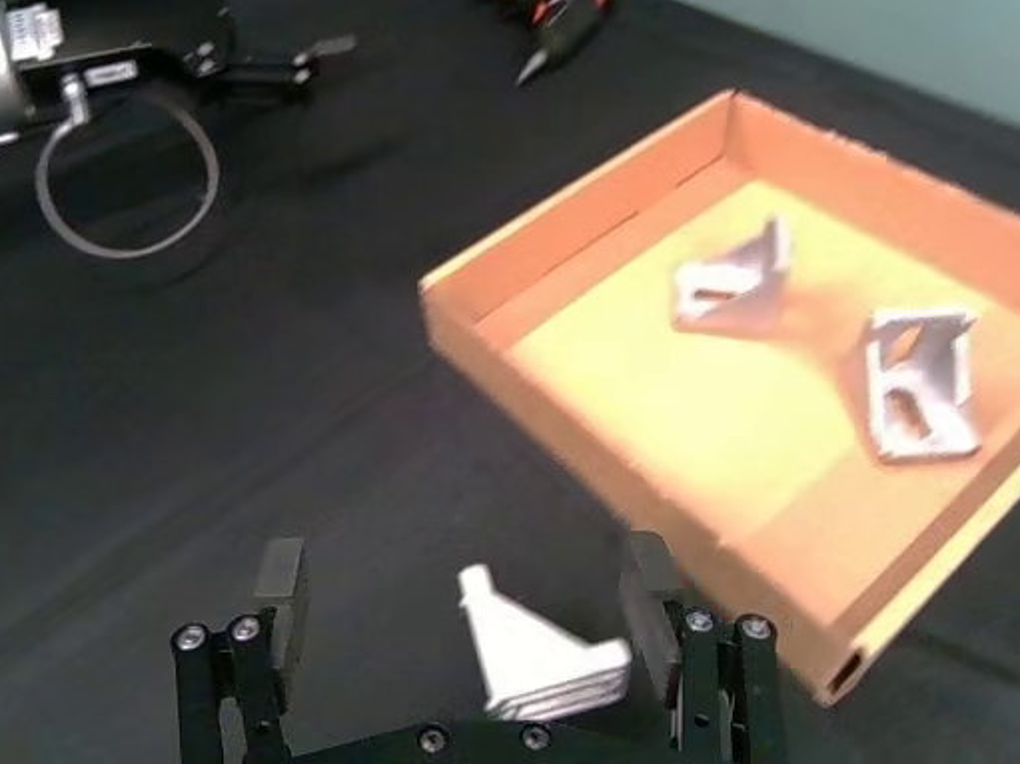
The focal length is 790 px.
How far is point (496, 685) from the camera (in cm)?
22.1
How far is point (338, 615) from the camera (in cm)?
27.5
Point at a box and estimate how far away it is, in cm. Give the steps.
Location: (729, 445)
Edges: (605, 165), (995, 523)
Apparent size = sqrt((995 - 605)**2 + (523 - 165)**2) = 529 px
Actual size ~ 20.3 cm
Distance = focal length * actual size / apparent size = 790 * 20.3 / 529 = 30.3 cm
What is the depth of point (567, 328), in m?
0.352
